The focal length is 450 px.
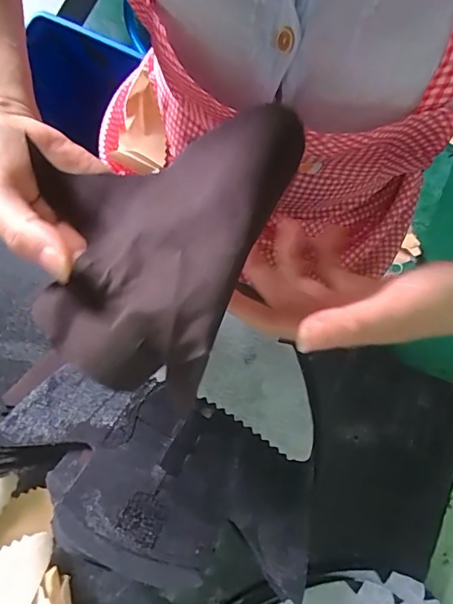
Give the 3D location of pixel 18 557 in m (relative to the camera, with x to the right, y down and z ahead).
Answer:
(-0.137, 0.169, 0.299)

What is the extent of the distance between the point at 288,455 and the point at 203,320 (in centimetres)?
14.7

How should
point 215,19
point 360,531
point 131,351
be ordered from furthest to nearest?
point 360,531 → point 215,19 → point 131,351

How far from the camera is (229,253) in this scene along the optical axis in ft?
0.679

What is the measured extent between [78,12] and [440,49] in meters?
1.068

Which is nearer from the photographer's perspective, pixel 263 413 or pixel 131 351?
pixel 131 351

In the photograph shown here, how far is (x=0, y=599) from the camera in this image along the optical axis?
290 millimetres

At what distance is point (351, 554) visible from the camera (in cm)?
31.6

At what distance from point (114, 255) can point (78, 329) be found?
0.040 metres

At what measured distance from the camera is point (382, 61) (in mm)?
232

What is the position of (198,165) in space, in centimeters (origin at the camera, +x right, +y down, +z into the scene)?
(-1.5, -7.2, 24.1)

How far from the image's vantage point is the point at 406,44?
223 millimetres

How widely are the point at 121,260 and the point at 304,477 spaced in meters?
0.186

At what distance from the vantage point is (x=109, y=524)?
242 mm

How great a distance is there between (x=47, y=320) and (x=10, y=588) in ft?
0.698

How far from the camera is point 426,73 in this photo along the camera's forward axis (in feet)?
0.765

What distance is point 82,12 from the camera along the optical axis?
1041mm

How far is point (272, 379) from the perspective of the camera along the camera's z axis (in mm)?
304

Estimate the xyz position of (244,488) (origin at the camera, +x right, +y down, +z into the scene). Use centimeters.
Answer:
(1.2, 11.9, 28.9)

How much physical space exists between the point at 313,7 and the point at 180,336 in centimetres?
18.1

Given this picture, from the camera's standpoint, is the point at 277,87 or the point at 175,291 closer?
the point at 175,291

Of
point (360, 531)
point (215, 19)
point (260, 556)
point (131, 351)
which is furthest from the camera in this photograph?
point (360, 531)
